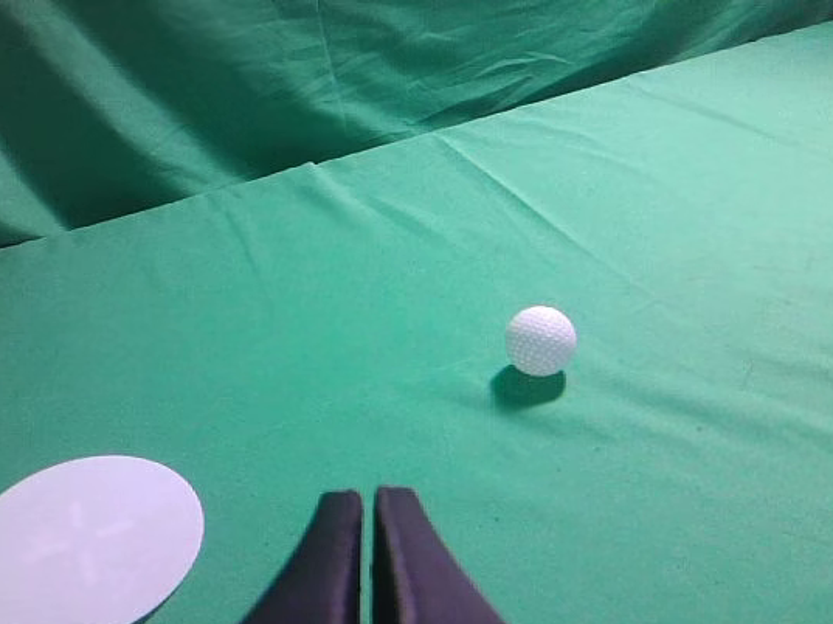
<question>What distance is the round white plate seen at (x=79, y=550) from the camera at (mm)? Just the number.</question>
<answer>379</answer>
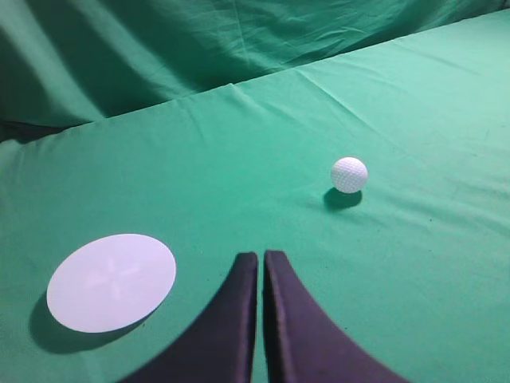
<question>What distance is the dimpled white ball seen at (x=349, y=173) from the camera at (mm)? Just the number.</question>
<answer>421</answer>
